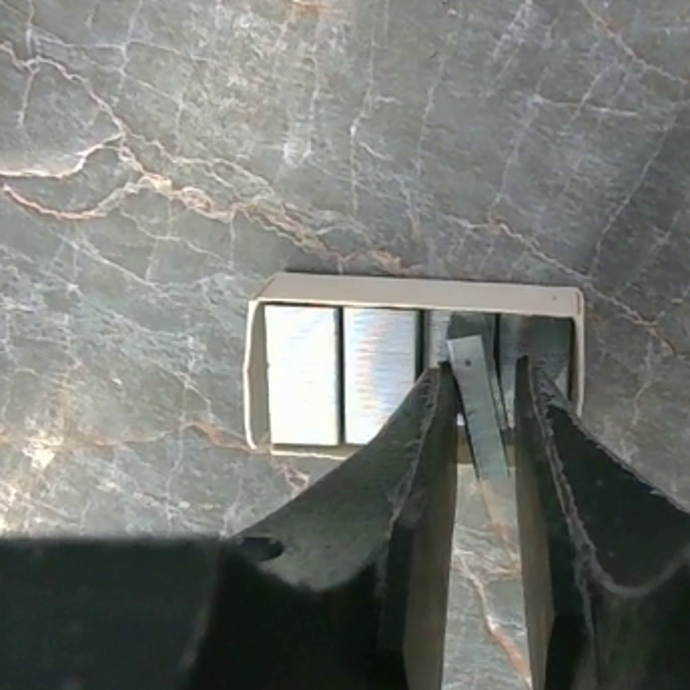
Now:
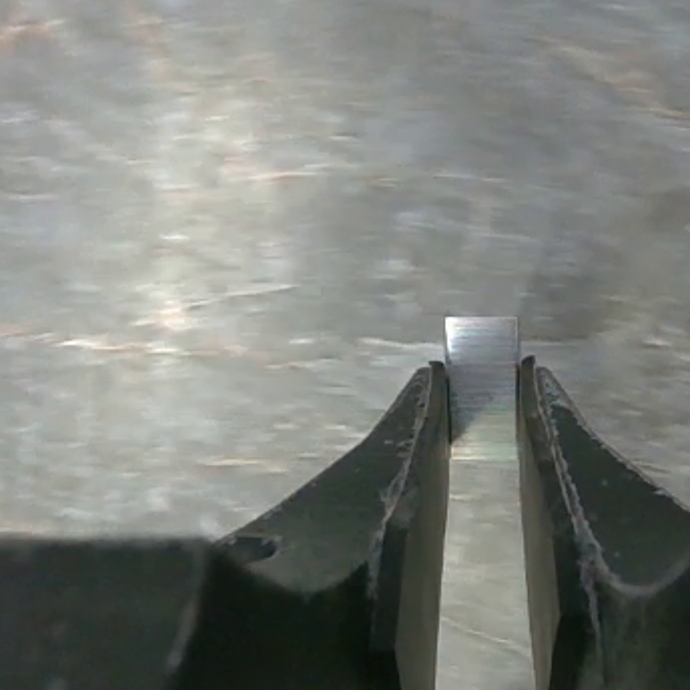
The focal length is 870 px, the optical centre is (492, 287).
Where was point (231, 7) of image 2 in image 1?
out of view
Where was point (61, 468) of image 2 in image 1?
out of view
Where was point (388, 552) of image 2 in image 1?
on the gripper
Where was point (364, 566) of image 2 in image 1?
on the gripper
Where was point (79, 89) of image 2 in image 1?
out of view
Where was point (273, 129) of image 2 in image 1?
out of view
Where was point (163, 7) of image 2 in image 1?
out of view
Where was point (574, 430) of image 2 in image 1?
on the gripper
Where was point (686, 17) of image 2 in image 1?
out of view
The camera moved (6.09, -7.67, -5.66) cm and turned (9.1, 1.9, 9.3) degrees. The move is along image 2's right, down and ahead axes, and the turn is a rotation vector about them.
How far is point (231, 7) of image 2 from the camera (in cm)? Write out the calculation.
In image 1: out of view, so can't triangulate
Depth by eye: about 18.0 cm
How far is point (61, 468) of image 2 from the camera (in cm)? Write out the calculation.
In image 1: out of view, so can't triangulate
Depth by eye: about 19.9 cm
